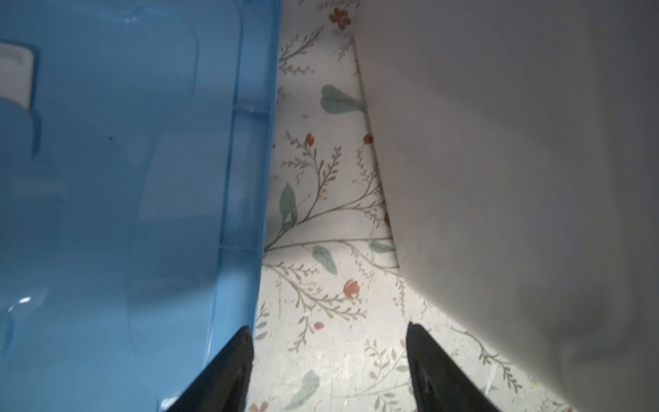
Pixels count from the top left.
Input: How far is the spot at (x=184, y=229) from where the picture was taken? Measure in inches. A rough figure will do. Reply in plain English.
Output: That's 5 inches.
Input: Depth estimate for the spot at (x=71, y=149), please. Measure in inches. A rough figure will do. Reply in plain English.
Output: Around 5 inches.
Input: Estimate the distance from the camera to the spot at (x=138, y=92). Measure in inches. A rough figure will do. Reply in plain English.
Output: Looks like 5 inches.
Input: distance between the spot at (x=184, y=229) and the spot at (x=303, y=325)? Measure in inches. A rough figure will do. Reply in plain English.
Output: Around 4 inches, point to point.
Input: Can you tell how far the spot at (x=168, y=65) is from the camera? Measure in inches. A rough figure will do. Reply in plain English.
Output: About 5 inches.
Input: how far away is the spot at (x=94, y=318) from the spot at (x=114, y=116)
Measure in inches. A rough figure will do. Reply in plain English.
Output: About 4 inches.
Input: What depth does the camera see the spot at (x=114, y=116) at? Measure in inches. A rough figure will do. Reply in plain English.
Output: That's 5 inches.
